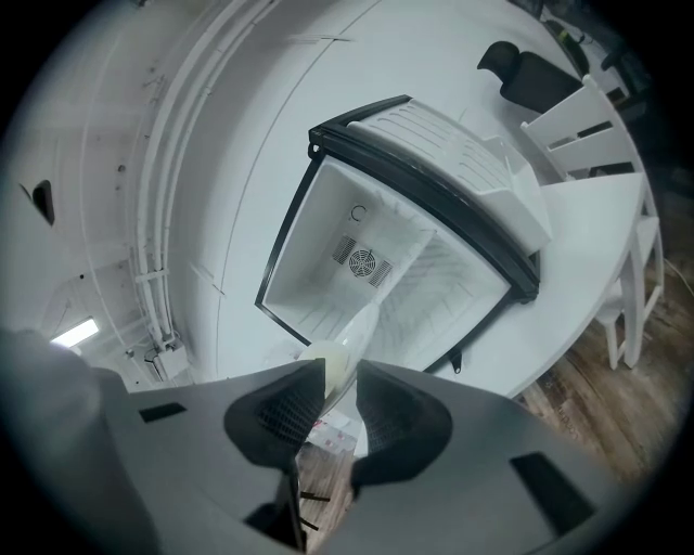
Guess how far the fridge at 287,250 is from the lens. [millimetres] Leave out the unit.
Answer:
345
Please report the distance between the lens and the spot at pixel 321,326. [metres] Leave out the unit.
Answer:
0.440
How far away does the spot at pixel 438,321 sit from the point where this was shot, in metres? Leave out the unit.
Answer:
0.375
